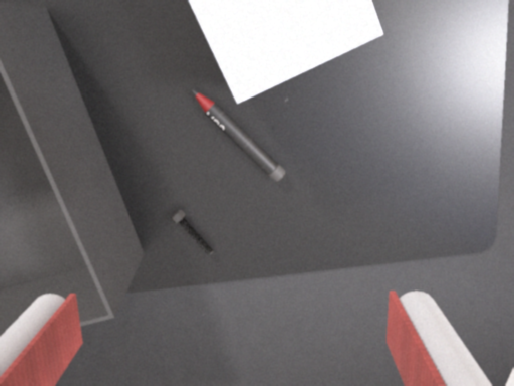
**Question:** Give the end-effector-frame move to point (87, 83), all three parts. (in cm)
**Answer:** 11.6 to the left, then 4.5 up, then 22.5 forward

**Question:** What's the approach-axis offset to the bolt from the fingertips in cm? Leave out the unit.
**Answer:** 22.7

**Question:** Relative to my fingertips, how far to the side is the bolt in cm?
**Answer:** 4.9 to the left

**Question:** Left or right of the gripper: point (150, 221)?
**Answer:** left

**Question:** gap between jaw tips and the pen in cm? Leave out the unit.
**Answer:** 22.1

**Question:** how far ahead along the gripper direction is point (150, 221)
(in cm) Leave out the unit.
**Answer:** 23.2

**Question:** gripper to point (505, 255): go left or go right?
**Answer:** right

